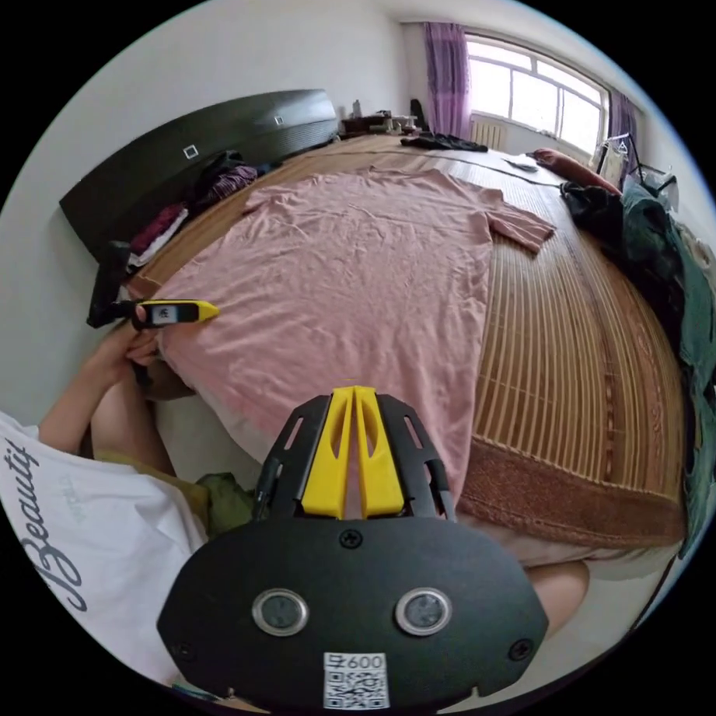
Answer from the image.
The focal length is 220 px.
The distance from the camera to the spot at (x=186, y=453) is 97 cm.
Looking at the spot at (x=524, y=494) and the spot at (x=459, y=345), the camera sits closer to the spot at (x=524, y=494).
The distance between the lens and the spot at (x=246, y=344) is 32 cm.
The distance between the camera and the spot at (x=447, y=427) comes out to 23 cm.
